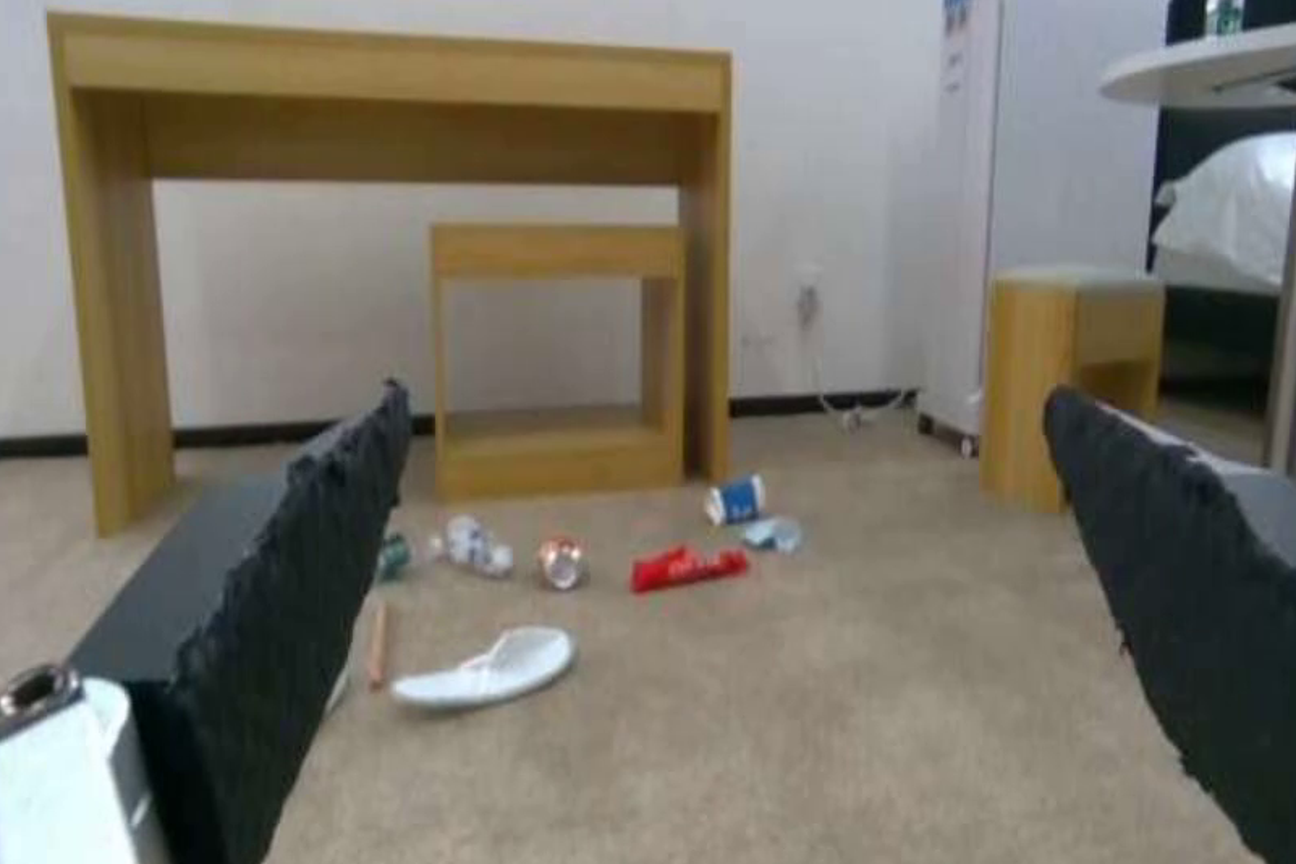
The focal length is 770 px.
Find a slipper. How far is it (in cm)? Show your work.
Position in the image: (525, 659)
Opposite edges: (416, 706), (572, 638)
Size in the image = sqrt((572 - 416)^2 + (706 - 638)^2) = 170 px
True size ≈ 23.1 cm
Distance = focal length * true size / size in the image = 770 * 23.1 / 170 = 104.6 cm
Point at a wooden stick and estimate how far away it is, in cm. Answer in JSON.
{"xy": [374, 683], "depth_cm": 108.2}
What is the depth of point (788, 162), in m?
2.489
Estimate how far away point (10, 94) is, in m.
1.930
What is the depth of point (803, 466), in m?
2.050
